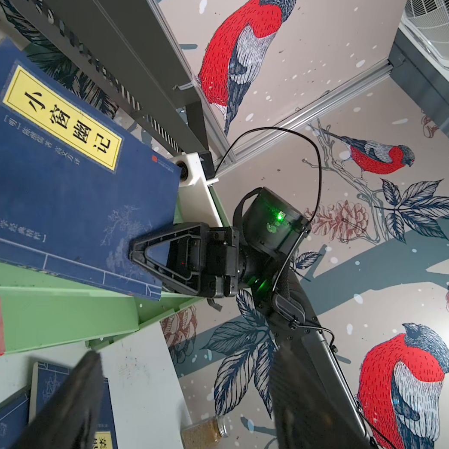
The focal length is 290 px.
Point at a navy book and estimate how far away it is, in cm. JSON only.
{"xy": [47, 187], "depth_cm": 19.9}
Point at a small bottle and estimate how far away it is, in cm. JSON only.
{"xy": [202, 434], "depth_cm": 71.0}
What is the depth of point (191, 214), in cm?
33.4
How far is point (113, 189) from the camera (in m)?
0.241
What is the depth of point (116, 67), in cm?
31.1
